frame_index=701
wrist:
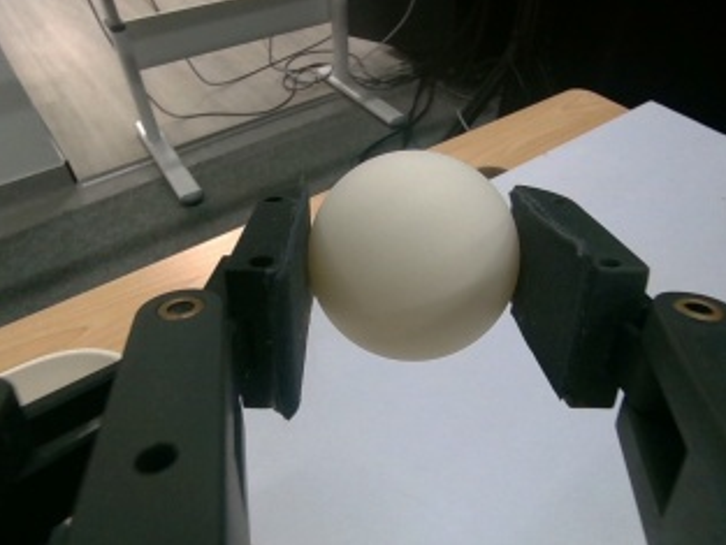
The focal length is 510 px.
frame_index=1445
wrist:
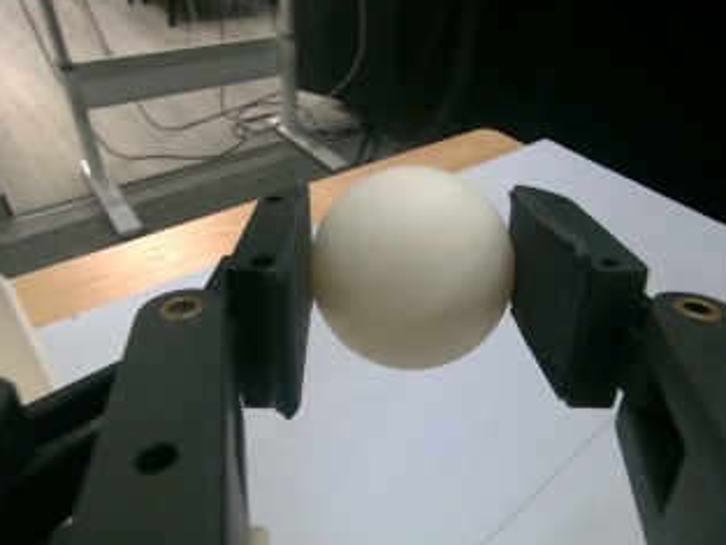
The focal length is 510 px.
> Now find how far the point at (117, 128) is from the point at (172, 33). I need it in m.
1.29
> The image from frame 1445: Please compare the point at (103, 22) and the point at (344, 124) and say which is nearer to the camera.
point at (344, 124)
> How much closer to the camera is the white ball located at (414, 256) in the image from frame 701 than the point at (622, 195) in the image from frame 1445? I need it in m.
0.48
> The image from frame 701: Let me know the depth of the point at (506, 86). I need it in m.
1.61
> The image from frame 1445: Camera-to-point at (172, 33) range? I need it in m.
3.13
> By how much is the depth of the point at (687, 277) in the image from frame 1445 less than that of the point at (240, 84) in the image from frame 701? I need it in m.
1.68
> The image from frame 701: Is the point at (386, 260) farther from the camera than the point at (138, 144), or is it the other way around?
point at (138, 144)
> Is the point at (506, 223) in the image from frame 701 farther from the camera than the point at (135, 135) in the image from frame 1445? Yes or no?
No
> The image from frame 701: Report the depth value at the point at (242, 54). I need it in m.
2.36
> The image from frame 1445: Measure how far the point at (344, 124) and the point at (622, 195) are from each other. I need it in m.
1.91
